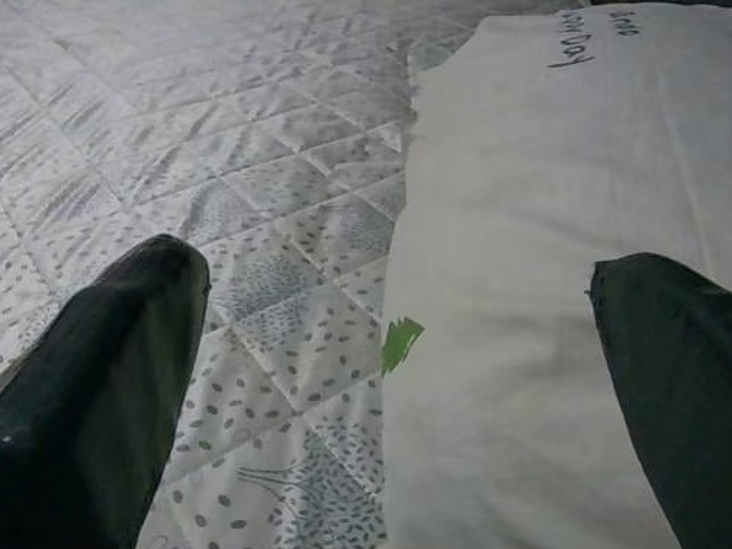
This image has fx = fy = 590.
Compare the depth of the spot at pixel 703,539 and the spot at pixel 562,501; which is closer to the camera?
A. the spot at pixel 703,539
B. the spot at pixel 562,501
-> A.
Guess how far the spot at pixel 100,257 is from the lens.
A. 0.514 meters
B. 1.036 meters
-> A.
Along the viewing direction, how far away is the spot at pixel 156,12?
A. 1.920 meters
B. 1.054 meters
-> B.
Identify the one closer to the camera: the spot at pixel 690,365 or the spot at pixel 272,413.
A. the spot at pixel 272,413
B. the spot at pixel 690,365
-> B.
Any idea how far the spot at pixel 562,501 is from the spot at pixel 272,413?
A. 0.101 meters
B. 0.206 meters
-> B.
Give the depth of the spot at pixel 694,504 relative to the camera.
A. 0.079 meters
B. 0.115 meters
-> A.
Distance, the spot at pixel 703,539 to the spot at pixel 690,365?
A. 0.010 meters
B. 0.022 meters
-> B.
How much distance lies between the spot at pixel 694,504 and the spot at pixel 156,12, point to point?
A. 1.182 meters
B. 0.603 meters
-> A.
